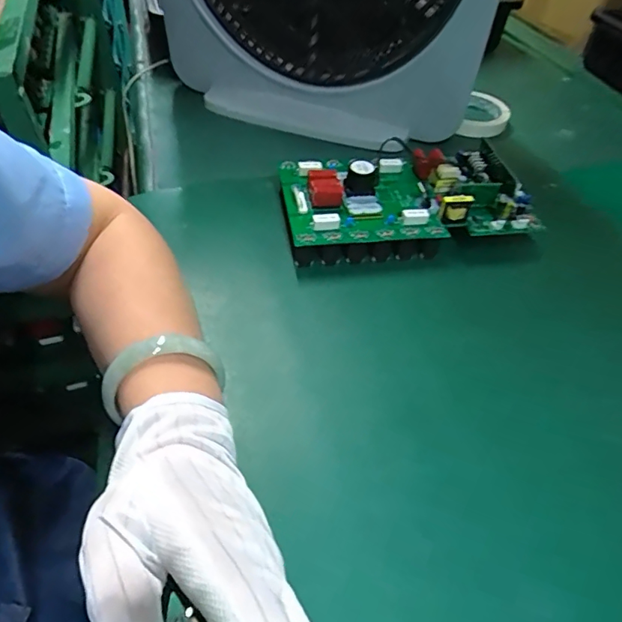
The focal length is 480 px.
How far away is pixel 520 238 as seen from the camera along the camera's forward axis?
1.444 ft

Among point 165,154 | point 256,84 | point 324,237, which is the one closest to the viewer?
point 324,237

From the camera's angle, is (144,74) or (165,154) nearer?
(165,154)

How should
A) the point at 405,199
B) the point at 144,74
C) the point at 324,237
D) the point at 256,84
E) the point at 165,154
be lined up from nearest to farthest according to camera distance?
the point at 324,237 < the point at 405,199 < the point at 165,154 < the point at 256,84 < the point at 144,74

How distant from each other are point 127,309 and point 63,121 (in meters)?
0.38

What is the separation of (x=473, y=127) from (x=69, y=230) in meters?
0.49

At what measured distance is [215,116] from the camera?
0.59m

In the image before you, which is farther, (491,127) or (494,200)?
(491,127)

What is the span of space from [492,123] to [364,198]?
0.924 feet

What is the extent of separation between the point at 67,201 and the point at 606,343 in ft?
1.39

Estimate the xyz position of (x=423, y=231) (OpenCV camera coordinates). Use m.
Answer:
(0.099, -0.069, 0.419)

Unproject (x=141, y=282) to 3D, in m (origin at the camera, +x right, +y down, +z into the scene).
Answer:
(-0.109, -0.019, 0.306)

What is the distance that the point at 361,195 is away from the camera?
1.404 feet

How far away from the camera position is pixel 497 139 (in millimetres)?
590

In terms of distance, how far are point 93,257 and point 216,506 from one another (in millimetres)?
192

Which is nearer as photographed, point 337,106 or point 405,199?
point 405,199

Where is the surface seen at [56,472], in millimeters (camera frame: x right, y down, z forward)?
(-223, 142, 419)

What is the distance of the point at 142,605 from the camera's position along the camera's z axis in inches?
6.74

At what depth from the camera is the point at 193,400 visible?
0.26 meters

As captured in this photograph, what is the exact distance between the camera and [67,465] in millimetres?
434

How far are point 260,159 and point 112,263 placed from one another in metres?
0.28

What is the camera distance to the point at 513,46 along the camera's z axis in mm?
838

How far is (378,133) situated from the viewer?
0.54 m
